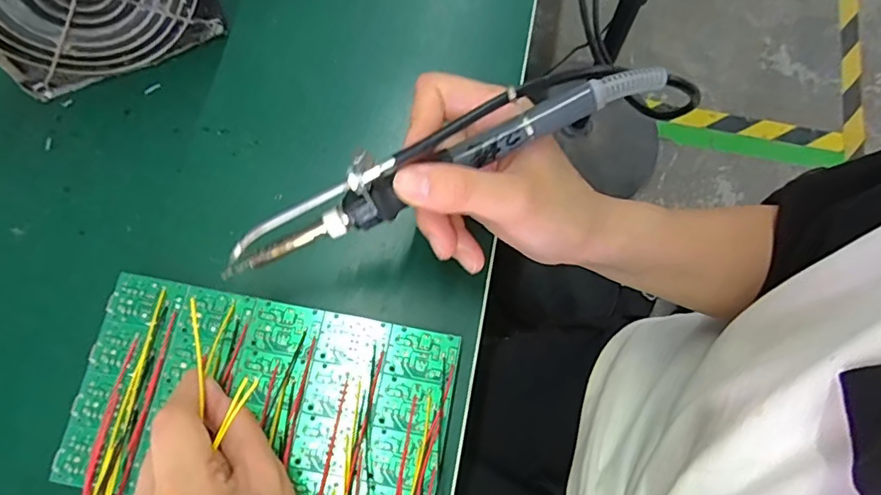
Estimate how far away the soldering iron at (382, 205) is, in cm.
23.7
